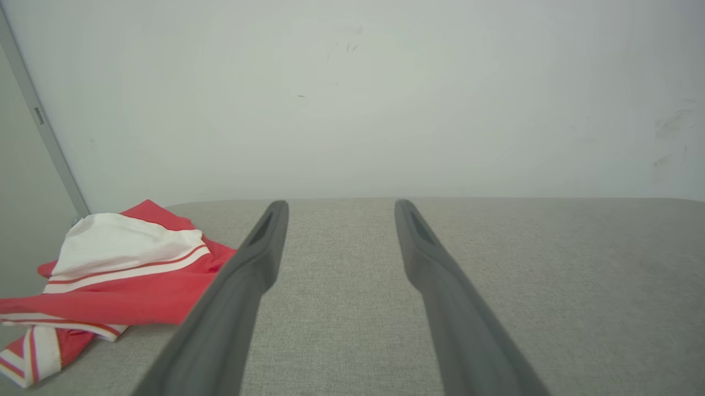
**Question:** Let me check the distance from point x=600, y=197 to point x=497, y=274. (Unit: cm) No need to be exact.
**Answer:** Around 59 centimetres, point to point.

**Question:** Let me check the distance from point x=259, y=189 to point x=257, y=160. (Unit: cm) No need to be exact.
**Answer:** Around 8 centimetres, point to point.

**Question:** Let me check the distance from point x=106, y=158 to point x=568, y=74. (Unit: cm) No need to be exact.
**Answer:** Around 107 centimetres, point to point.

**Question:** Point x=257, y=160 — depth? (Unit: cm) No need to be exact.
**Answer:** 63 centimetres, roughly.

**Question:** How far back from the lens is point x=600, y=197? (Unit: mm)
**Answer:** The depth is 650 millimetres.

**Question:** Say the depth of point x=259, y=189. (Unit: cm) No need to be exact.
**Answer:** That's 66 centimetres.

